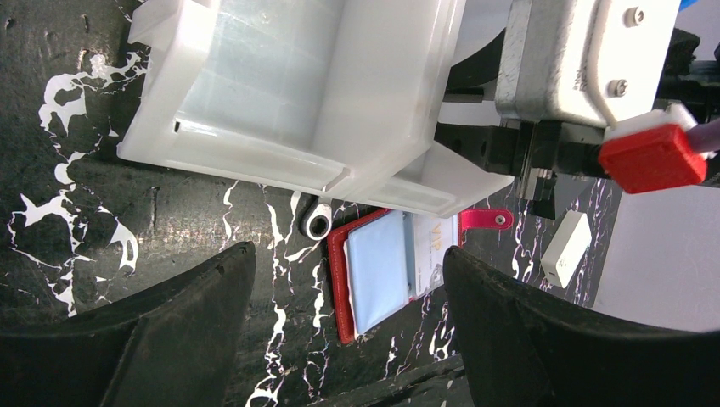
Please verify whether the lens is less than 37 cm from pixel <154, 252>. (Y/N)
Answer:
Y
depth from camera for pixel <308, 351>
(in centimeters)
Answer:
28.7
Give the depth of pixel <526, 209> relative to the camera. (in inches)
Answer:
18.5
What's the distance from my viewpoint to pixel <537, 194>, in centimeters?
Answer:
17.2
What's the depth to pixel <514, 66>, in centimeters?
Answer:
15.0
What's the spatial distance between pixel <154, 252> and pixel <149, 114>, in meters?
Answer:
0.100
